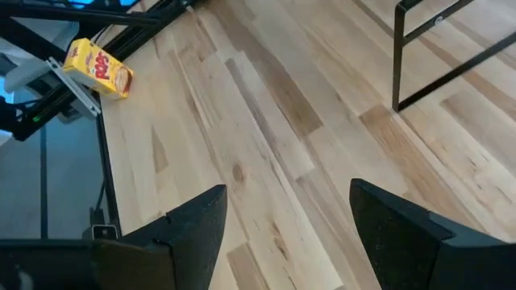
> Does the width of the yellow box exceed 0.05 metres? Answer yes or no.
yes
> What's the camera depth reading for the yellow box?
It's roughly 0.53 metres from the lens.
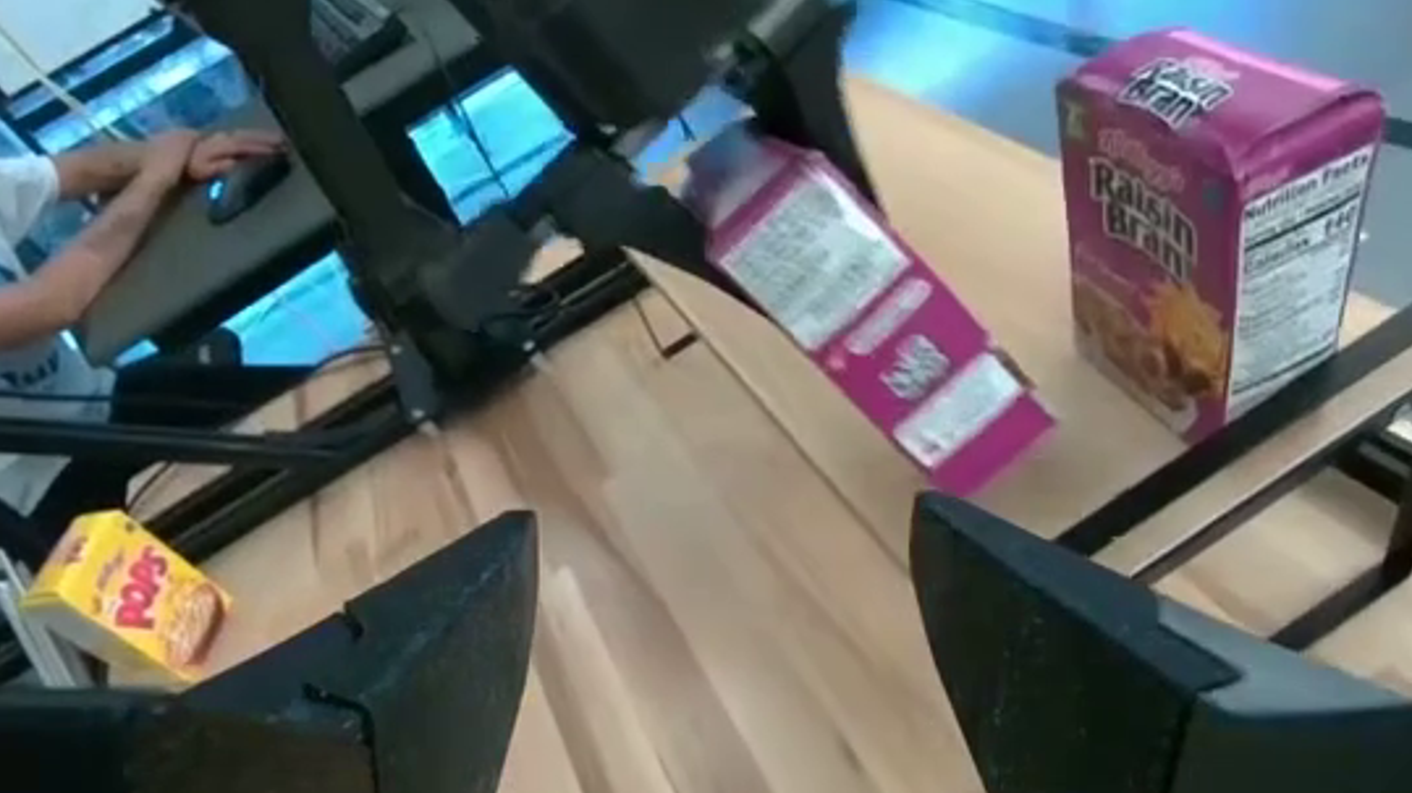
> Does the width of the pink cereal box at pixel (810,249) exceed 0.08 metres? Answer yes or no.
no
> What's the camera depth reading for the pink cereal box at pixel (810,249)?
It's roughly 0.24 metres from the lens.
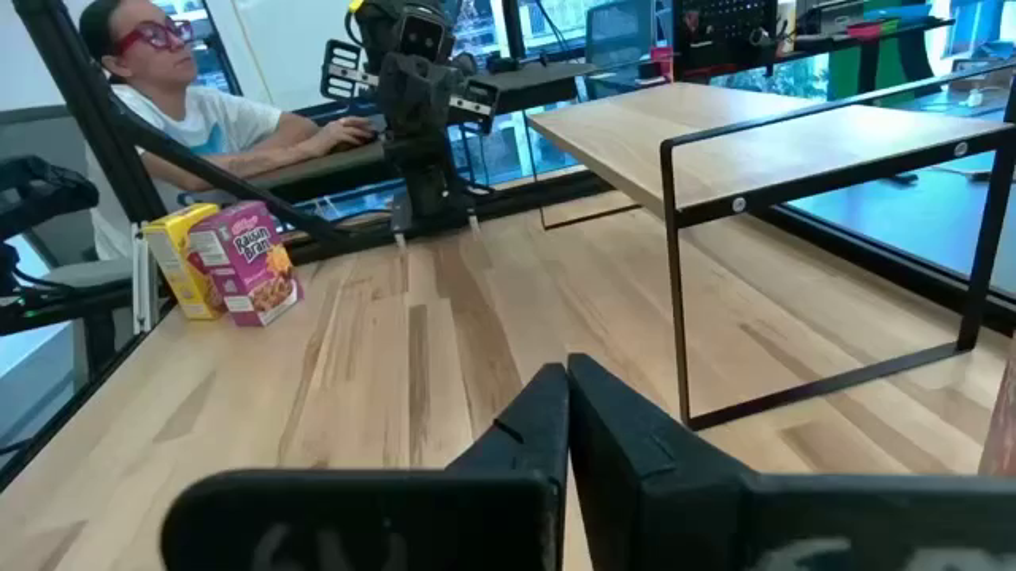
> Does the width of the magenta Raisin Bran cereal box exceed 0.1 metres? Answer yes or no.
no
> What's the camera depth reading for the magenta Raisin Bran cereal box?
It's roughly 0.54 metres from the lens.
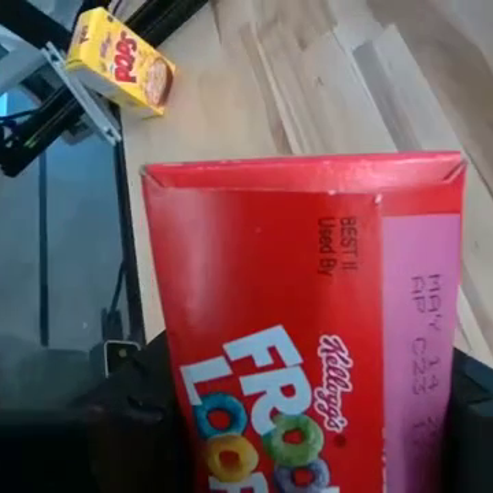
> What's the camera depth reading for the red cereal box at pixel (306,244)?
It's roughly 0.06 metres from the lens.
